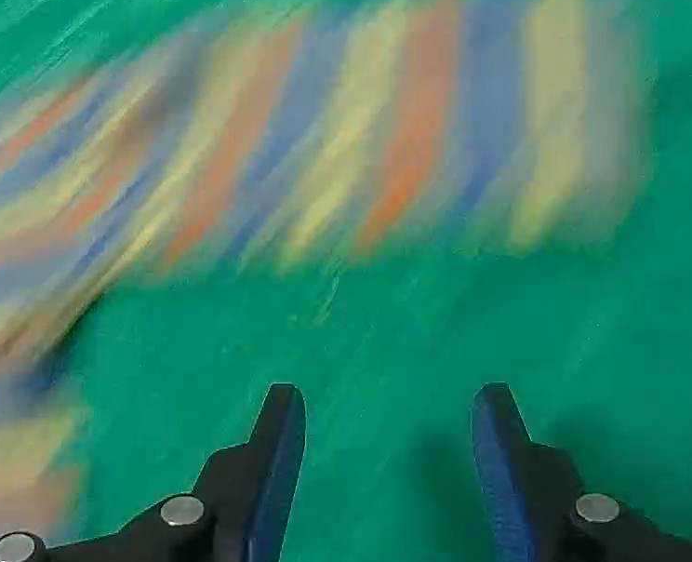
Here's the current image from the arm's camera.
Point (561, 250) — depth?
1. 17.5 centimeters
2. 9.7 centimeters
1
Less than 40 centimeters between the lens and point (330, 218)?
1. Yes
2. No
1
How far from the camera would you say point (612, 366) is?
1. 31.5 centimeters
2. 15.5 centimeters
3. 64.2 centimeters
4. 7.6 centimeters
2
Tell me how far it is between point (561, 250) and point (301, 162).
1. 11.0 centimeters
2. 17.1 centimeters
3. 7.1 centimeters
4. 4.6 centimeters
1
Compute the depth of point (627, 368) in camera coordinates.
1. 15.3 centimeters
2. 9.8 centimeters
1
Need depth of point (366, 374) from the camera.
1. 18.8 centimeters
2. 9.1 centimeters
1
